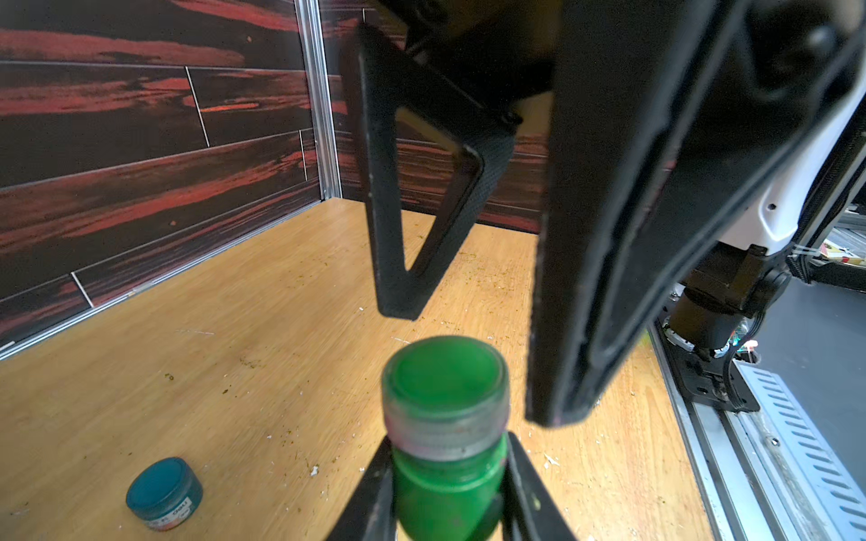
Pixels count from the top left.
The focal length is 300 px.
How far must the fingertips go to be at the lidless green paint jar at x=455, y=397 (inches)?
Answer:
The lidless green paint jar at x=455, y=397 is 1.5 in away.
